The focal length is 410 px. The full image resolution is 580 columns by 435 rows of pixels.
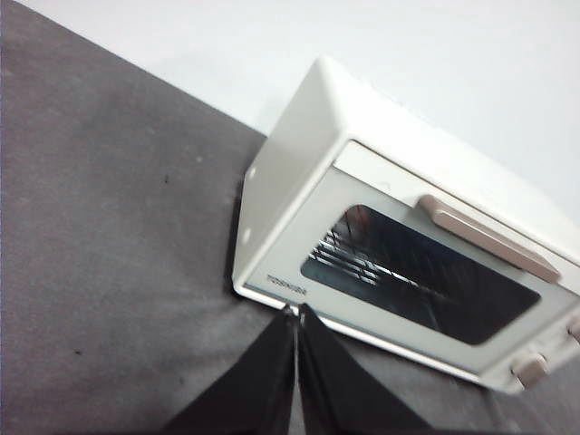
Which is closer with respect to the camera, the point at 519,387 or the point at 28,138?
the point at 28,138

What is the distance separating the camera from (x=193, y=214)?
461 mm

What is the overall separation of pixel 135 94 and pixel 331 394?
604mm

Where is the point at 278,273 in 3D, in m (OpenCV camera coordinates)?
(-0.016, 0.048, 0.358)

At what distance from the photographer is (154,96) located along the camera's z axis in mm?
616

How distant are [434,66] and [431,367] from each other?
1.522 ft

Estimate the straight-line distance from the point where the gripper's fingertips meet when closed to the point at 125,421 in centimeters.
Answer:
20.5

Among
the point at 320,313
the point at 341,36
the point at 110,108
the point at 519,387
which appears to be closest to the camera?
the point at 320,313

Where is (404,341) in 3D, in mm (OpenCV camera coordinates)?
(110, 126, 421)

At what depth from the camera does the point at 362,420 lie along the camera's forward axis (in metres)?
0.066

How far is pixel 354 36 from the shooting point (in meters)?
0.640

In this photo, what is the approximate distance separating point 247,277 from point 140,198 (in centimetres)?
16.0

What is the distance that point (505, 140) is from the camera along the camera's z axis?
0.750 m

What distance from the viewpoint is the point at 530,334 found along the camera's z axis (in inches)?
16.58

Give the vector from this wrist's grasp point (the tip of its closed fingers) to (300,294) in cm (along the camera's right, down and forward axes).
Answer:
(0.2, 4.0, 25.1)

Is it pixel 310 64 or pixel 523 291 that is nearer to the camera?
pixel 523 291

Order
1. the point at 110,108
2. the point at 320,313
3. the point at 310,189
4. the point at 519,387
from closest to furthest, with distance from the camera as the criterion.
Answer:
the point at 310,189
the point at 320,313
the point at 519,387
the point at 110,108

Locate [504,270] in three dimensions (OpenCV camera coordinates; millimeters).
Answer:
(181, 46, 360)

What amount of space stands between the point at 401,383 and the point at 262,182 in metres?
0.257

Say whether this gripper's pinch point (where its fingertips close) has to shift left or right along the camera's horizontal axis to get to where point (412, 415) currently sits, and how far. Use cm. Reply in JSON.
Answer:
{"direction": "right", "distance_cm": 1.8}

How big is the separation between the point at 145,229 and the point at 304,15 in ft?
1.362

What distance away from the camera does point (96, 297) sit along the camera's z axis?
1.043 feet

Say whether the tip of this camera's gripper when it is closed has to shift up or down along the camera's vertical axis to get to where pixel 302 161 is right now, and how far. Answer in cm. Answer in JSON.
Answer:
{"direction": "up", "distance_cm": 7.5}

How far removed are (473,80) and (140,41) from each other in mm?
535

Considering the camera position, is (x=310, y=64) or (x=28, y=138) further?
(x=310, y=64)

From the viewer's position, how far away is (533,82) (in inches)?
27.16

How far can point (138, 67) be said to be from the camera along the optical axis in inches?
25.90
